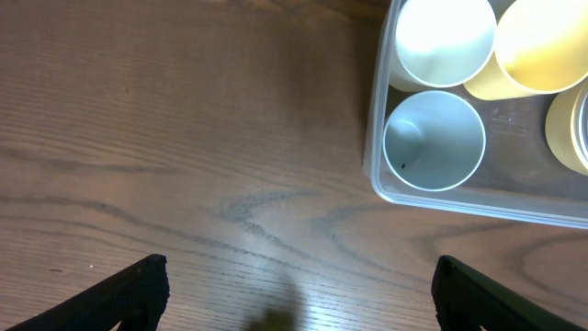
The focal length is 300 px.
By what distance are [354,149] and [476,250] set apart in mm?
168

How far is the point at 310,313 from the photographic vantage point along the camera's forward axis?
1.049 ft

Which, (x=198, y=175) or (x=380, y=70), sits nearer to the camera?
(x=380, y=70)

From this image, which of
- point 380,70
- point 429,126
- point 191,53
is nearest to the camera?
point 380,70

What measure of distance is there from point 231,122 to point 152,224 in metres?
0.139

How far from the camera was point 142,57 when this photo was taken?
1.028 feet

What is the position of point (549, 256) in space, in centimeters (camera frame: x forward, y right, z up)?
(31.1, 26.7, -9.5)

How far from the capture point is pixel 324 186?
0.314m

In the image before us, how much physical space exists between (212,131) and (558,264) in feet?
1.279

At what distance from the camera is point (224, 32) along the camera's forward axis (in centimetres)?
31.0

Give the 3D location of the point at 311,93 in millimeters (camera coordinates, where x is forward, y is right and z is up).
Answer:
(310, 17, 75)

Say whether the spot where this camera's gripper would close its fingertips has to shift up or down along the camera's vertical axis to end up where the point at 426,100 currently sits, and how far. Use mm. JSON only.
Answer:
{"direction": "up", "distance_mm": 87}

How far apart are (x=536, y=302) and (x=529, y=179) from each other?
0.132 meters

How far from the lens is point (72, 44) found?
1.032ft

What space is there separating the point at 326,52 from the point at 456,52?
0.399ft

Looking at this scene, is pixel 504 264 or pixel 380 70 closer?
pixel 380 70

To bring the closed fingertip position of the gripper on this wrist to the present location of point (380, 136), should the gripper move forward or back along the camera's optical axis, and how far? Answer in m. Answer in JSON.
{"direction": "forward", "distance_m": 0.120}

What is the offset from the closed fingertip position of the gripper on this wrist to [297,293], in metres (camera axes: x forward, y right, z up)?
(0.224, 0.002, -0.103)

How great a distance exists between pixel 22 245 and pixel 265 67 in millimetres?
330

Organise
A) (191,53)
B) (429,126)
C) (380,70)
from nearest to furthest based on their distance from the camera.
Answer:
(380,70) → (429,126) → (191,53)

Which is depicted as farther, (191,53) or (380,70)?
(191,53)

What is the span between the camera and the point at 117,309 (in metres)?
0.073

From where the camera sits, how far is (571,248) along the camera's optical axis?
31.0 centimetres

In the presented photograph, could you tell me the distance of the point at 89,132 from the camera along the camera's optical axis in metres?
0.318

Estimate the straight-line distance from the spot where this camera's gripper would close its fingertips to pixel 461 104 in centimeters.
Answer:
19.8

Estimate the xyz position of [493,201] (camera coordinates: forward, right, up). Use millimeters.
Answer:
(309, 207, -37)

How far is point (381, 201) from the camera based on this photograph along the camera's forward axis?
31.3 centimetres
